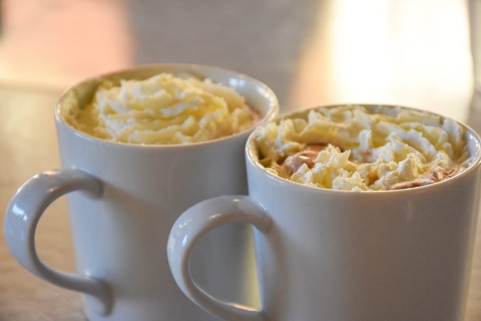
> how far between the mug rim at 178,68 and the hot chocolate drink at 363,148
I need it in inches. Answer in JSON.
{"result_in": 4.5}
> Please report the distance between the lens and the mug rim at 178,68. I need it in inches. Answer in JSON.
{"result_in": 19.4}
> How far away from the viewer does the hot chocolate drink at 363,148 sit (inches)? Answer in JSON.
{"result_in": 16.3}
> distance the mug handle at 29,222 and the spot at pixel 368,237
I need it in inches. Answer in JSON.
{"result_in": 5.0}
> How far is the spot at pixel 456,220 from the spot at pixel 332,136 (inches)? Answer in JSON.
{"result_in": 2.5}
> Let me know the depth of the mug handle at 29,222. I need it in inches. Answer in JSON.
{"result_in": 16.4}
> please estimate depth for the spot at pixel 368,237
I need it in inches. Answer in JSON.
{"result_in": 14.7}
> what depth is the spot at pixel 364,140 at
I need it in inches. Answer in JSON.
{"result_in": 16.3}
